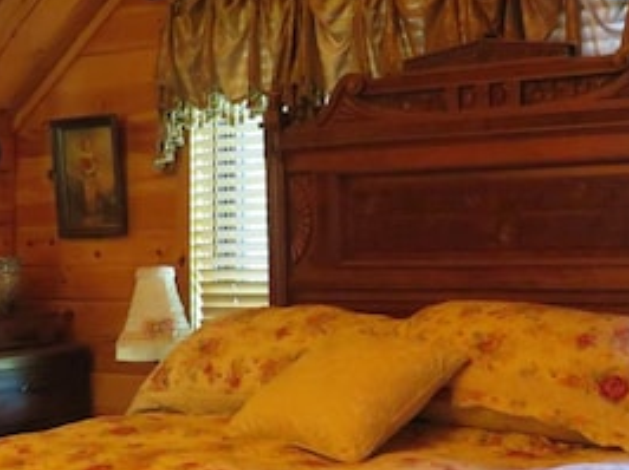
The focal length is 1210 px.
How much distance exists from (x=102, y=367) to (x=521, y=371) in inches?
85.2

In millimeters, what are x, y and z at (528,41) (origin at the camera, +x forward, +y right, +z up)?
(3507, 632, 573)

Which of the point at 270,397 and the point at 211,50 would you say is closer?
the point at 270,397

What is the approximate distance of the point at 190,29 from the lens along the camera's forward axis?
4.31 metres

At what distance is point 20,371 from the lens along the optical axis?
4363 mm

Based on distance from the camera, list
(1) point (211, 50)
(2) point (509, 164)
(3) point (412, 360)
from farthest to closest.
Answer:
1. (1) point (211, 50)
2. (2) point (509, 164)
3. (3) point (412, 360)

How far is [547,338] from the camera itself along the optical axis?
9.72 ft

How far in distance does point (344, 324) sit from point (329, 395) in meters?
0.52

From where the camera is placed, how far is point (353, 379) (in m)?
2.89

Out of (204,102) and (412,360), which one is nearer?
(412,360)

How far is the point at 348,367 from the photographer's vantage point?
2952 millimetres

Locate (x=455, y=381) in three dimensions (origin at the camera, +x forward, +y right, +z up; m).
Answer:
(2.99, 0.35, -0.36)

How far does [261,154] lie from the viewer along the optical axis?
169 inches

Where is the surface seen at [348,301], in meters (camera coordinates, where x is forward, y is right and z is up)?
(3.78, 0.11, -0.21)

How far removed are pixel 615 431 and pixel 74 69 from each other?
2825mm

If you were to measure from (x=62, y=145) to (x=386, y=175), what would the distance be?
153 centimetres

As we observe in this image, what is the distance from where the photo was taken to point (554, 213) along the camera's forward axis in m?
3.43

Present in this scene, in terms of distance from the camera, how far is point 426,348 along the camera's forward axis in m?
3.02

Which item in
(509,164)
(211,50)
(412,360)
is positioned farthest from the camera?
(211,50)

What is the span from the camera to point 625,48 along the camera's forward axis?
3.28 meters

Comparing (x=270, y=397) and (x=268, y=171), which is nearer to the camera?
(x=270, y=397)

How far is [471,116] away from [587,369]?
0.99 metres

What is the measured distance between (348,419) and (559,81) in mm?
1233
